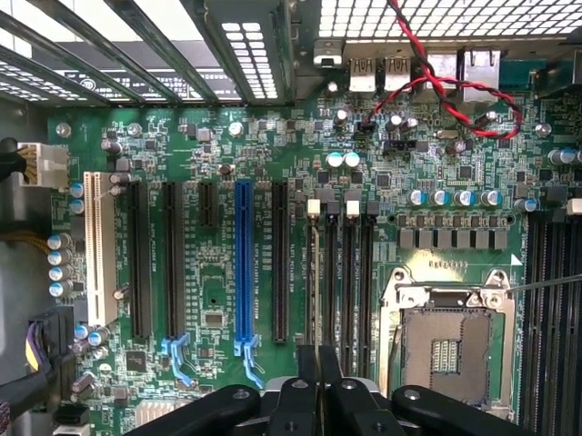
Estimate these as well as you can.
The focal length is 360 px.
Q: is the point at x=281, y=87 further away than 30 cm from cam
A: no
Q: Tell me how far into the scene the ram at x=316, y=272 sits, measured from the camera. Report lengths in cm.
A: 20.0
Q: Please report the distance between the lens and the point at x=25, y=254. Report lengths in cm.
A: 19.8
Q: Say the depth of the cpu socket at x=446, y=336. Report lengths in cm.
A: 20.5
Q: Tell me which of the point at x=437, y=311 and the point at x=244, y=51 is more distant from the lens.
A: point at x=437, y=311
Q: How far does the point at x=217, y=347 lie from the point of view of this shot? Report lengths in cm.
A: 21.2
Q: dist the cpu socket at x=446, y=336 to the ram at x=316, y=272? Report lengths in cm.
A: 8.5
